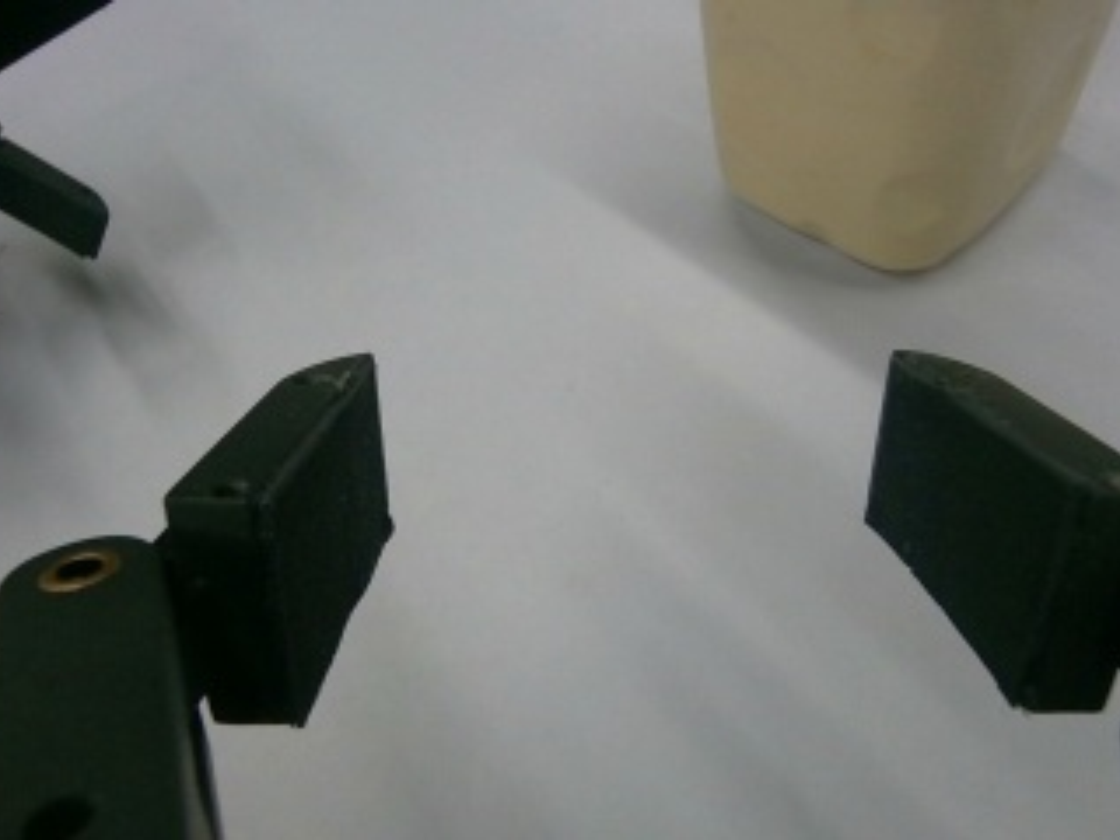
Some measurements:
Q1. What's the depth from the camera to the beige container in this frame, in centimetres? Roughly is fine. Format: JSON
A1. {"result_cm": 18}

